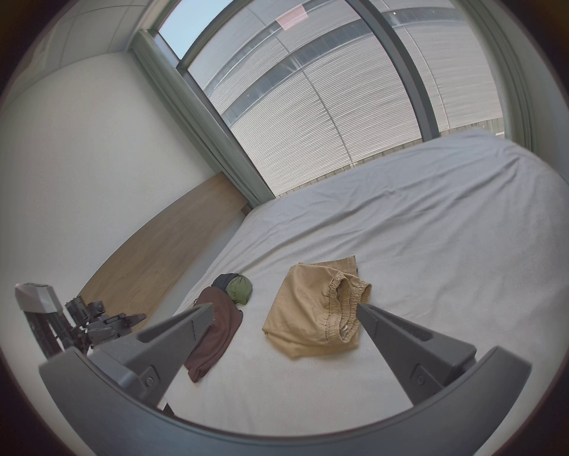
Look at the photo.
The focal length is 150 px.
- Is pixel (x=175, y=117) more than 2 m from where the picture was taken?
- no
- whats closer to the camera pixel (x=364, y=154) or pixel (x=197, y=181)
Tell me briefly.
- I'd say pixel (x=364, y=154).
- What is the Euclidean distance between pixel (x=175, y=117) and pixel (x=197, y=181)? I need it in meters. Round it. Tell me briefly.
- Somewhere around 0.71 m.
- What is the distance between the camera and pixel (x=272, y=129)? I need it in meters. Round it. Tell me briefly.
- It's about 1.11 m away.
